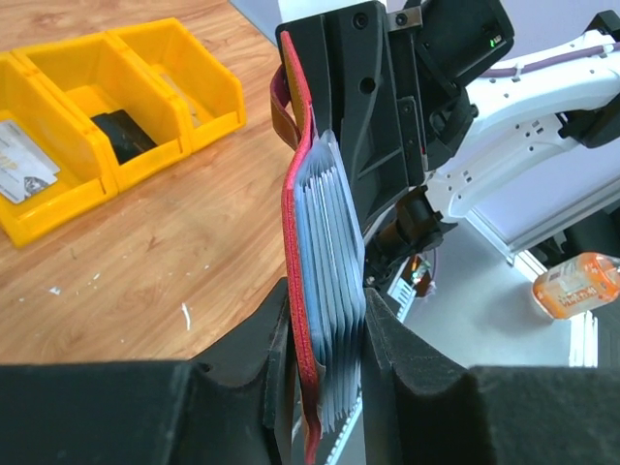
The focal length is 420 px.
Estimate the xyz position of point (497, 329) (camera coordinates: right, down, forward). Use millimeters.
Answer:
(354, 184, 765)

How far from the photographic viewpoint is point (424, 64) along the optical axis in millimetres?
283

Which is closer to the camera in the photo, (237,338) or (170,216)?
(237,338)

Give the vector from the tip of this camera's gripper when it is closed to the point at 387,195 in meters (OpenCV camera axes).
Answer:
(0.035, -0.041, 0.082)

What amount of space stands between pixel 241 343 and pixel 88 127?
0.460m

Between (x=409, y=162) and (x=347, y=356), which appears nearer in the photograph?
(x=347, y=356)

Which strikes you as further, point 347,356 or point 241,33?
point 241,33

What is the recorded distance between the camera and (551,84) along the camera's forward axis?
370 millimetres

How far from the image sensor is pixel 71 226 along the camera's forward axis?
48.6 cm

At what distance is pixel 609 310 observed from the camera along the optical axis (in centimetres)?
273.9

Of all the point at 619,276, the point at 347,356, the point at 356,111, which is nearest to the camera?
the point at 347,356

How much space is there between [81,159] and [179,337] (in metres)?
0.231

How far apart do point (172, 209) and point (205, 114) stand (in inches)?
7.57

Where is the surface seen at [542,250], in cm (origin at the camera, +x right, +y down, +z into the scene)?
(138.7, 10.6, 239.7)

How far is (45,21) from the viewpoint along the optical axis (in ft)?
2.006

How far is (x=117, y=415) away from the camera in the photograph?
0.033 m

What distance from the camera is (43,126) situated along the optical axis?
494mm

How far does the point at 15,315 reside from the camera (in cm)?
41.8

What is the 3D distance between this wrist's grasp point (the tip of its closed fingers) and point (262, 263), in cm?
44.2

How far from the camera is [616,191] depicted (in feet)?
2.437

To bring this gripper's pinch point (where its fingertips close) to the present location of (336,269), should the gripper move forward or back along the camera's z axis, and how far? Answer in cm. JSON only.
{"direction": "back", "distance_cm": 4.1}

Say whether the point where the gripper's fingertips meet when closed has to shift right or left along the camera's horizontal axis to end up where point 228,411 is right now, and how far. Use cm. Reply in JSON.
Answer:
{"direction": "left", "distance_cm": 1.7}

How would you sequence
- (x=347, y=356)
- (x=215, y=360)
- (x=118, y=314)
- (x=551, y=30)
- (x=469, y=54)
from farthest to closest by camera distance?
(x=551, y=30), (x=118, y=314), (x=469, y=54), (x=347, y=356), (x=215, y=360)

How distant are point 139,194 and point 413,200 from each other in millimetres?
379

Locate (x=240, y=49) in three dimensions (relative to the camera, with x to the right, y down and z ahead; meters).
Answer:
(-0.130, -0.346, 0.802)

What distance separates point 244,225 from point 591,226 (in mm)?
2259

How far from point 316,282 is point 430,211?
1.733 ft
